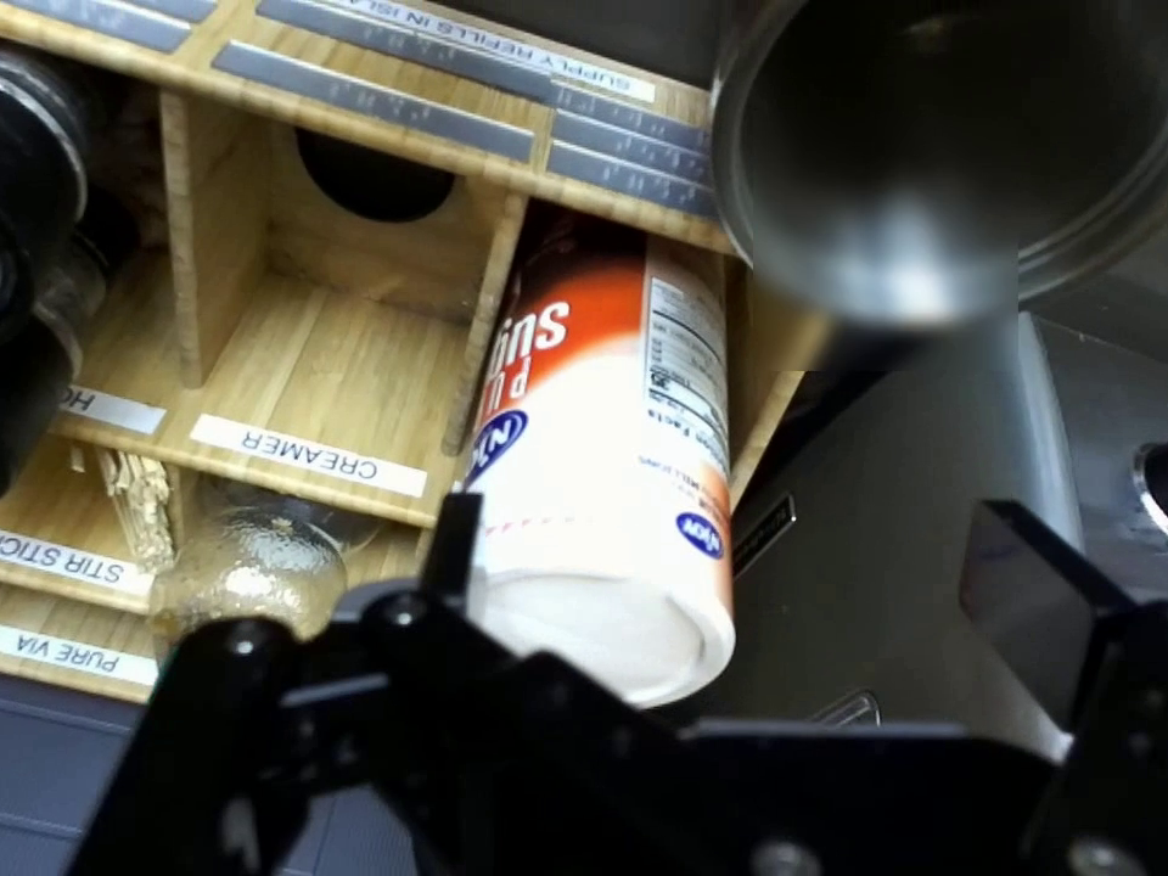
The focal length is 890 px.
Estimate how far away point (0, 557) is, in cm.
34.8
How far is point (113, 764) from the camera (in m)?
0.415
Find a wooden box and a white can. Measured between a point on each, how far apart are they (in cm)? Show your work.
Wooden box: pixel (296, 326), depth ≈ 36.1 cm
White can: pixel (597, 472), depth ≈ 21.9 cm
Gap in the image plane ≈ 12.9 cm
Depth gap = 36.1 - 21.9 = 14.2 cm
Straight-line distance = √(gap in the image plane² + depth gap²) = √(12.9² + 14.2²) = 19.2 cm
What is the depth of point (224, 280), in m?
0.324
